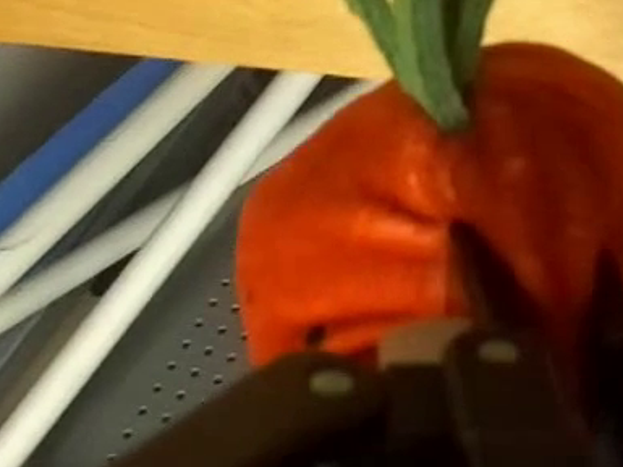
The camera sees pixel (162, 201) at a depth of 1.09m.
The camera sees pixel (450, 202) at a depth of 0.16m.
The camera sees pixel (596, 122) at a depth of 0.17m.
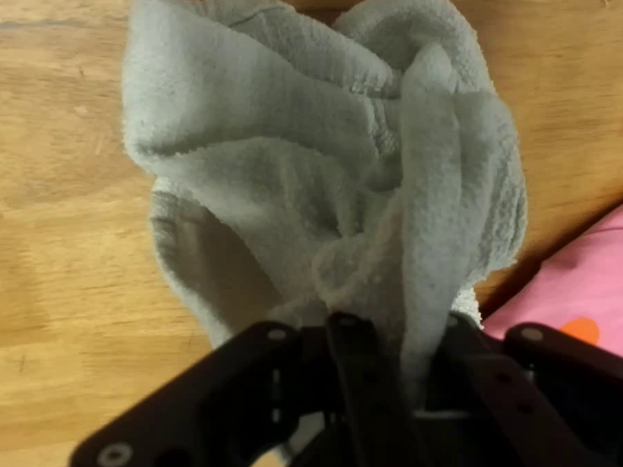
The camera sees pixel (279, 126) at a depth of 0.18m.
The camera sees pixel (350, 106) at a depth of 0.18m.
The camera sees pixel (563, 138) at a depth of 0.26m.
